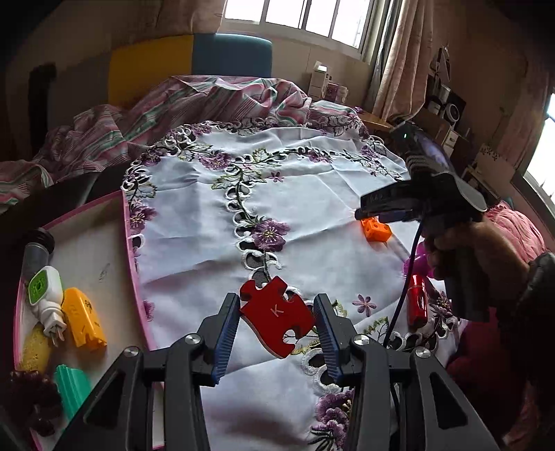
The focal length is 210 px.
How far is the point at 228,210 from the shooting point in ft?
0.969

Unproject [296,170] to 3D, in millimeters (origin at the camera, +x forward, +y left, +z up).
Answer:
(400, -41, 141)

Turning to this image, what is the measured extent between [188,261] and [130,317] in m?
0.092

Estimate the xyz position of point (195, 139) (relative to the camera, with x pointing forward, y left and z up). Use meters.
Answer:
(0.427, 0.187, 0.237)

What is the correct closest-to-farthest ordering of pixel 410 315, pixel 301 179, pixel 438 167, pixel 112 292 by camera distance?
1. pixel 438 167
2. pixel 112 292
3. pixel 410 315
4. pixel 301 179

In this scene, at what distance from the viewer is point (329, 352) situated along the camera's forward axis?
79 mm

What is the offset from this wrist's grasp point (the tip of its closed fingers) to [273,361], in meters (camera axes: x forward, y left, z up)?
(0.037, 0.002, -0.070)

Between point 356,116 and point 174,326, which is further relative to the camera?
point 356,116

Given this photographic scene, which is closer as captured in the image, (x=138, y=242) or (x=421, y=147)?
(x=421, y=147)

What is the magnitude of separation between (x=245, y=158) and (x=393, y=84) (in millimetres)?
1479

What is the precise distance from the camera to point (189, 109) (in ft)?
1.662

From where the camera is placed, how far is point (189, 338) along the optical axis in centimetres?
7.4

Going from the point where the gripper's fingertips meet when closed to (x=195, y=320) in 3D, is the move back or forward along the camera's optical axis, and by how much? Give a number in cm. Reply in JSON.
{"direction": "forward", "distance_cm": 5.1}

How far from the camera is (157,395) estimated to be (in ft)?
0.399

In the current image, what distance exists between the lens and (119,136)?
0.443m

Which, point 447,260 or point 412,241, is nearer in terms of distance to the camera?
point 447,260

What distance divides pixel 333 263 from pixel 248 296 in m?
0.166

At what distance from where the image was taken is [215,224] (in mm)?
273

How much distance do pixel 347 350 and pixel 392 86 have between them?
173.9 cm

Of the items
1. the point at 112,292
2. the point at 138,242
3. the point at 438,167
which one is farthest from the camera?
the point at 138,242

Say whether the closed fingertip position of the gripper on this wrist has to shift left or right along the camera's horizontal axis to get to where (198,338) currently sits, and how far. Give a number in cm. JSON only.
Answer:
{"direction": "left", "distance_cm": 3.0}

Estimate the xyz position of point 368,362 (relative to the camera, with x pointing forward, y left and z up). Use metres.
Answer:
(0.061, -0.032, -0.042)

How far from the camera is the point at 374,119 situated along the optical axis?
979 millimetres

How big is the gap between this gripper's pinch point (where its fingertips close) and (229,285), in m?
0.099

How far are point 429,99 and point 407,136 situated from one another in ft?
7.488

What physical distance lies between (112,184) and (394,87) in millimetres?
1719

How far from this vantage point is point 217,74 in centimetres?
68.3
